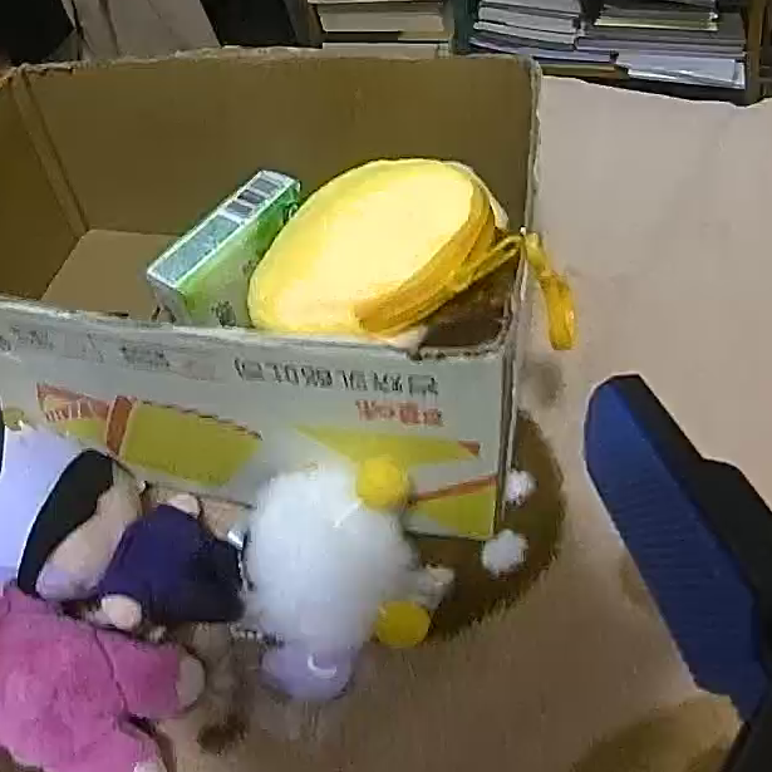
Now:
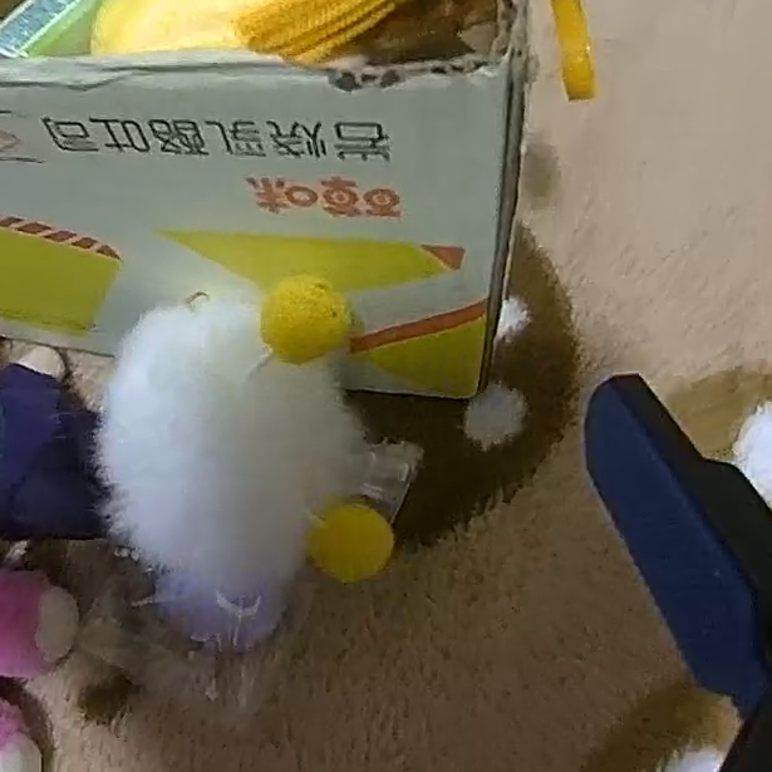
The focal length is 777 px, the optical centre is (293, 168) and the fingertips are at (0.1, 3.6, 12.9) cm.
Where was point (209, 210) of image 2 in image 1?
[327, 415]
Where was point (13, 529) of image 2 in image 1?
[164, 617]
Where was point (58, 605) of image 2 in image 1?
[191, 669]
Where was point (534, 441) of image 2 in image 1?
[530, 568]
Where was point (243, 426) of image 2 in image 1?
[337, 551]
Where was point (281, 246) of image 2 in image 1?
[370, 438]
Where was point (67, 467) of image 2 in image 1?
[207, 576]
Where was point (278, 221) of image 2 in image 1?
[370, 424]
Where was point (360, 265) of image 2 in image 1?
[418, 451]
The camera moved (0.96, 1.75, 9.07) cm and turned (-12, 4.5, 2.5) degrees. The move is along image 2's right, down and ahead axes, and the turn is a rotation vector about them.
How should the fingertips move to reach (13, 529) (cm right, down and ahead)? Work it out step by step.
In image 1: (164, 617)
Lens distortion: too large to triangulate
Depth by eye ~ 15.6 cm
Right of the camera ~ -6.4 cm
Down from the camera ~ 8.3 cm
From the fingertips = (right, down, depth) - fingertips = (-6.4, 8.3, 15.6) - (0.1, 3.6, 12.9) = (-6.5, 4.7, 2.7) cm
Between the fingers? no
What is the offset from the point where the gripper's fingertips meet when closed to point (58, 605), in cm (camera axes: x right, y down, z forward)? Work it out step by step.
In image 1: (191, 669)
Lens distortion: too large to triangulate
Depth by eye ~ 15.4 cm
Right of the camera ~ -5.5 cm
Down from the camera ~ 10.2 cm
From the fingertips = (right, down, depth) - fingertips = (-5.5, 10.2, 15.4) - (0.1, 3.6, 12.9) = (-5.6, 6.6, 2.5) cm
Between the fingers? no
